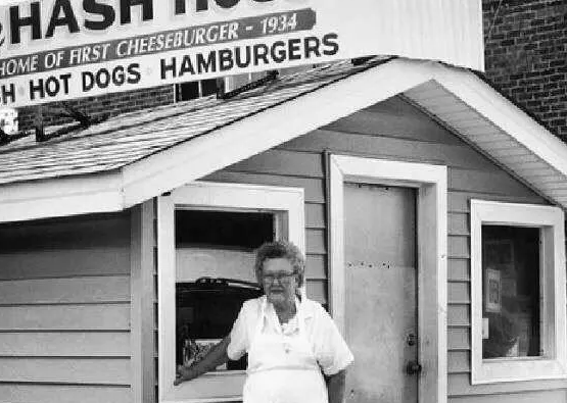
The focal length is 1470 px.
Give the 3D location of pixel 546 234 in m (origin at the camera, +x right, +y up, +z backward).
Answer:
(2.02, -0.25, -11.32)

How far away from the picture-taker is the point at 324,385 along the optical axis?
7.81 meters

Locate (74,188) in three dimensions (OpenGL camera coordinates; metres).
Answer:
(-1.13, 0.07, -7.94)

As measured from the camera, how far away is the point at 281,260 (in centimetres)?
782

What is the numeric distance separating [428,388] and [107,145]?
289 centimetres

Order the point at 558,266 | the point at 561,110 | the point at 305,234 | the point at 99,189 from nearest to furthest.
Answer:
1. the point at 99,189
2. the point at 305,234
3. the point at 558,266
4. the point at 561,110

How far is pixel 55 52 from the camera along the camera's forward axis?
10802mm

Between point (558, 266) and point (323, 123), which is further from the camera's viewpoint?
point (558, 266)

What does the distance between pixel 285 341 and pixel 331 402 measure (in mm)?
437

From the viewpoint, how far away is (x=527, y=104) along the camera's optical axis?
18.0 metres

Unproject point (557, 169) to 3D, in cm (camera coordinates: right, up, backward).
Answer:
(197, 23, -1057)

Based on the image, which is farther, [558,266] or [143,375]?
[558,266]

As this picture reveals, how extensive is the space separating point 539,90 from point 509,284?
7218mm

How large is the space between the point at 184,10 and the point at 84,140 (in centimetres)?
118

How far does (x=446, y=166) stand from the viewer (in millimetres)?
10332

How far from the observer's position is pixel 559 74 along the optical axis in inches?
695

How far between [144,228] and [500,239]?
143 inches

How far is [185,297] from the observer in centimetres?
861

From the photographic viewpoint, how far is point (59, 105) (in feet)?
35.9

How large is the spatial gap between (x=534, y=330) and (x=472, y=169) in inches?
59.4

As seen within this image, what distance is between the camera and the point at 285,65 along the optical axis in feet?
32.0

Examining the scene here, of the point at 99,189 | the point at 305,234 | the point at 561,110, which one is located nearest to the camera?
the point at 99,189
